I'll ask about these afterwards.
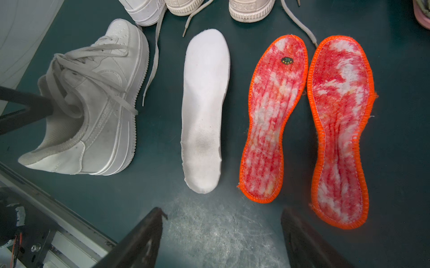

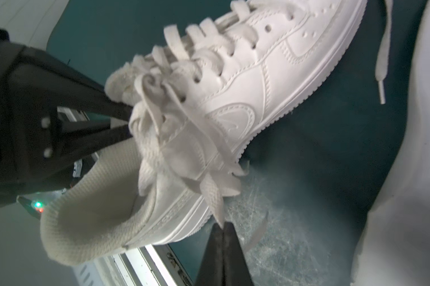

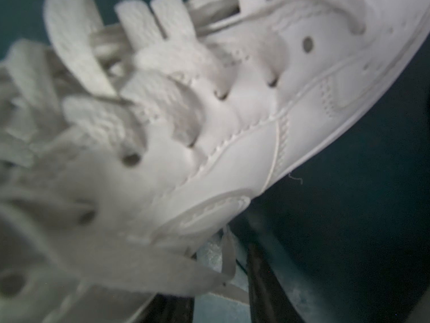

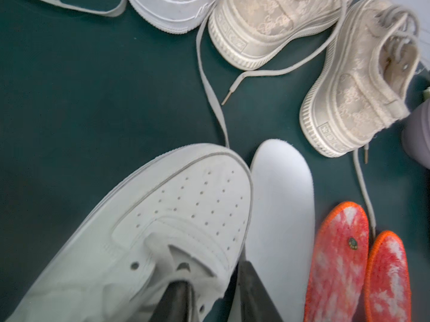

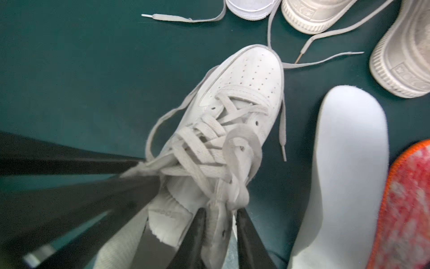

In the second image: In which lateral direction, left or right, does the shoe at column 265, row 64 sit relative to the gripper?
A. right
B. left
A. right
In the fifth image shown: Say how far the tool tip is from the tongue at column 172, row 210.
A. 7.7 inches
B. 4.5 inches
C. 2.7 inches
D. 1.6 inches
D. 1.6 inches
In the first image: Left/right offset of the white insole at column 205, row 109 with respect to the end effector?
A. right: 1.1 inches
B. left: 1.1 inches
B. left: 1.1 inches
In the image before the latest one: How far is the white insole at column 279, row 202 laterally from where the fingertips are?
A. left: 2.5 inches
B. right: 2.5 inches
B. right: 2.5 inches
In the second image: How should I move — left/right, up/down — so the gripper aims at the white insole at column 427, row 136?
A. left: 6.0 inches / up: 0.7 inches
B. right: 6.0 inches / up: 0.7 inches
B. right: 6.0 inches / up: 0.7 inches
